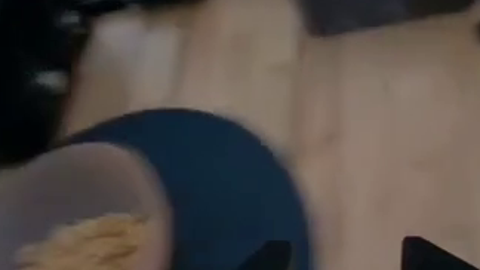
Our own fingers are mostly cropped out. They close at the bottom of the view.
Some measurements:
**Would the hand remain short of the bowl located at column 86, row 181 following a 30 in forward move along its axis? Answer yes or no.**
no

**How big is the sideways gap from the hand to the bowl, and which way? (Unit: inches) Use signs: + is left.**
8.1

